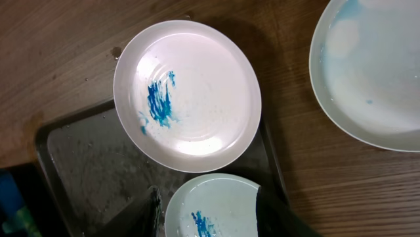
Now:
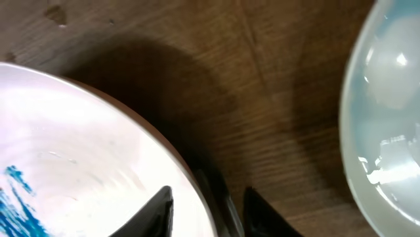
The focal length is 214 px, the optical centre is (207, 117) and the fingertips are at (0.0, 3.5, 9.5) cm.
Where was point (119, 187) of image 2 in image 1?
[215, 92]
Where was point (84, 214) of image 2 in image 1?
[194, 103]
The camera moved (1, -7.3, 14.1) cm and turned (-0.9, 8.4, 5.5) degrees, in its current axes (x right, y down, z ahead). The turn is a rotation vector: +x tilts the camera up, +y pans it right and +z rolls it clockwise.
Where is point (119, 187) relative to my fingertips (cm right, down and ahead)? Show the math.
Same point in image 1: (215, 92)
Lens distortion: small
Without the rotation = (215, 92) rotated by (0.9, -8.4, -5.5) degrees = (181, 89)
Shift in y = 89 - 187 = -98 px
Pixels from centre = 89 - 117 = -28 px
Depth = (focal length × move down - pixels from centre × move ahead) / shift = (214 × (-7.3) - (-28) × 14.1) / (-98) = (-1562.2 - (-394.8)) / (-98) = -1167.4 / (-98) = 11.9 cm
Right of the camera = (x - centre x) × depth / focal length = (119 - 207) × 11.9 / 214 = -4.9 cm
Down from the camera = (y - centre y) × depth / focal length = (187 - 117) × 11.9 / 214 = 3.9 cm
From the fingertips = (right, down, depth) - fingertips = (-4.9, 3.9, 11.9) - (0.0, 3.5, 9.5) = (-4.9, 0.4, 2.4) cm
Would closing now pinch that exact spot? no
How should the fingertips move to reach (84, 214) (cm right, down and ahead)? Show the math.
Same point in image 1: (194, 103)
Lens distortion: small
Without the rotation = (194, 103) rotated by (0.9, -8.4, -5.5) degrees = (161, 102)
Shift in y = 102 - 214 = -112 px
Pixels from centre = 102 - 117 = -15 px
Depth = (focal length × move down - pixels from centre × move ahead) / shift = (214 × (-7.3) - (-15) × 14.1) / (-112) = (-1562.2 - (-211.5)) / (-112) = -1350.7 / (-112) = 12.1 cm
Right of the camera = (x - centre x) × depth / focal length = (84 - 207) × 12.1 / 214 = -7.0 cm
Down from the camera = (y - centre y) × depth / focal length = (214 - 117) × 12.1 / 214 = 5.5 cm
From the fingertips = (right, down, depth) - fingertips = (-7.0, 5.5, 12.1) - (0.0, 3.5, 9.5) = (-7.0, 2.0, 2.6) cm
Would closing now pinch that exact spot? no
